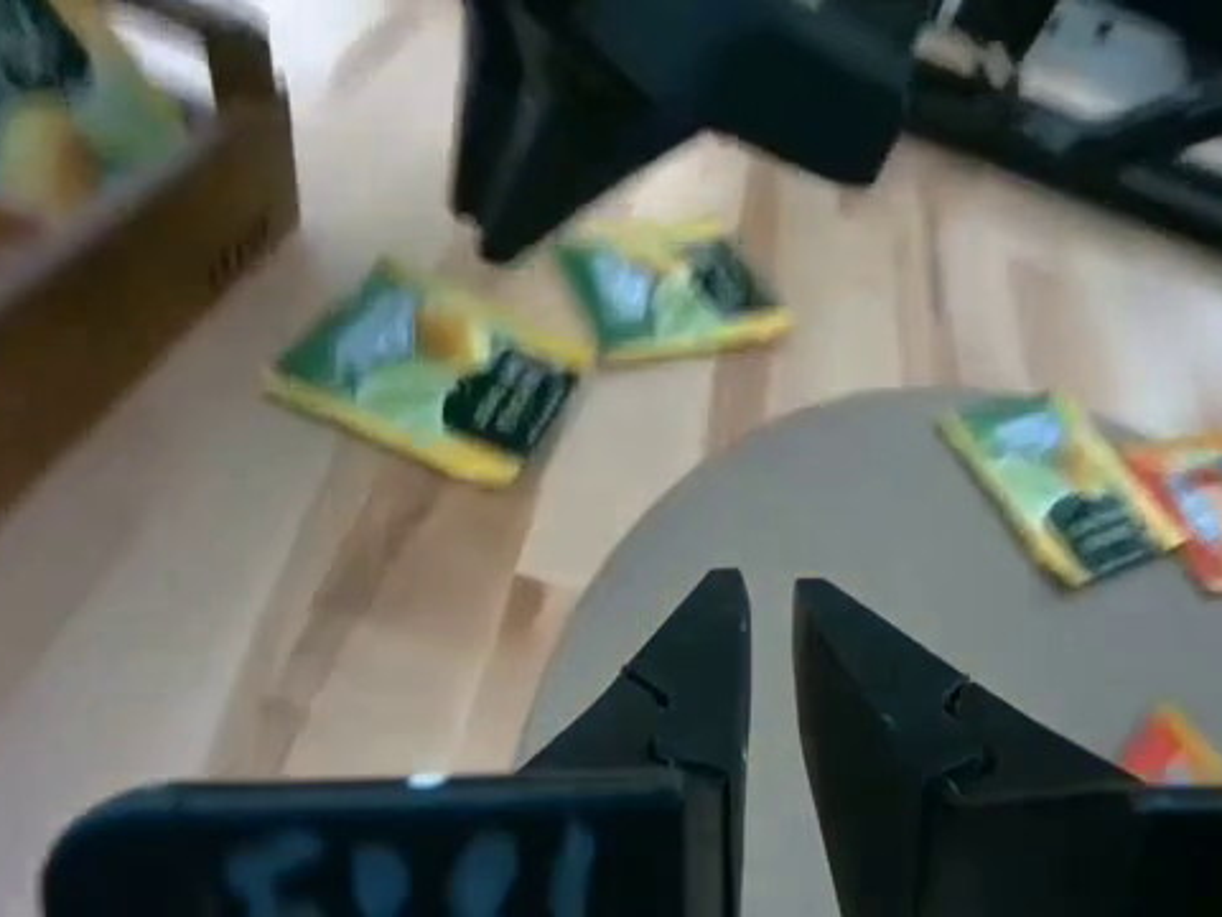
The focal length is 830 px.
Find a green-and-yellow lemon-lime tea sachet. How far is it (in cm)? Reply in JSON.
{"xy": [439, 380], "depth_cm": 24.6}
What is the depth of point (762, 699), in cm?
21.5
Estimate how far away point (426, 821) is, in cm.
3.6
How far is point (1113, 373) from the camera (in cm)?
36.1
